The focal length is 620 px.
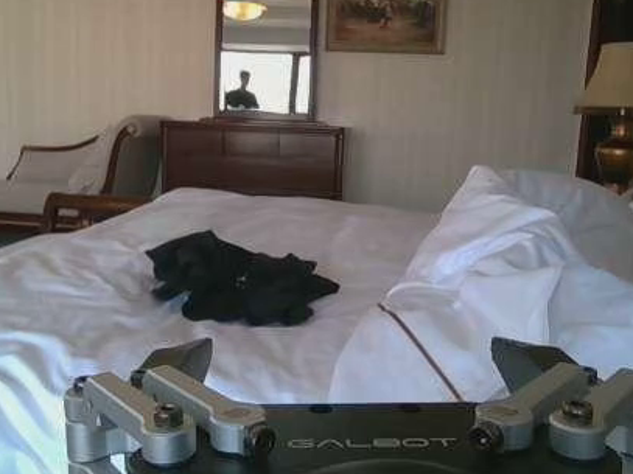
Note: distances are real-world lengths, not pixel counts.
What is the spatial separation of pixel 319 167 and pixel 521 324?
3250 mm

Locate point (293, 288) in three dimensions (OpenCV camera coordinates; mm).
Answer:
(-39, 86, 1040)

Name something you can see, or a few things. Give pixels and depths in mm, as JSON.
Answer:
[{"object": "bunched duvet", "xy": [520, 280], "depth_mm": 545}]

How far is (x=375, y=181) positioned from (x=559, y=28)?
5.074ft

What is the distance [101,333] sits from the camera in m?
0.834

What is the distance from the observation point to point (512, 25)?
3.921 m

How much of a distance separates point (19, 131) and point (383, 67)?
2.594 metres

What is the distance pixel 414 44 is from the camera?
3.989 m

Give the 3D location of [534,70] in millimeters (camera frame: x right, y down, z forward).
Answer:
(1428, -1092, 3960)

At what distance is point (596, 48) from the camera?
376.6cm

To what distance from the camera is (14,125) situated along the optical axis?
4.303 meters

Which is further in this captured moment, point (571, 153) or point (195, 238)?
point (571, 153)

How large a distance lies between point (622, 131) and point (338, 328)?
7.883 feet

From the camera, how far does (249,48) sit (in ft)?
13.306

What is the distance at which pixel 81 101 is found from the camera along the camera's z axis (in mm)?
4238

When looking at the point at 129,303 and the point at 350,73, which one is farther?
the point at 350,73

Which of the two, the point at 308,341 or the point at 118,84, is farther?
the point at 118,84

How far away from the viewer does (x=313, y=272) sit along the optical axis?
122.7 centimetres
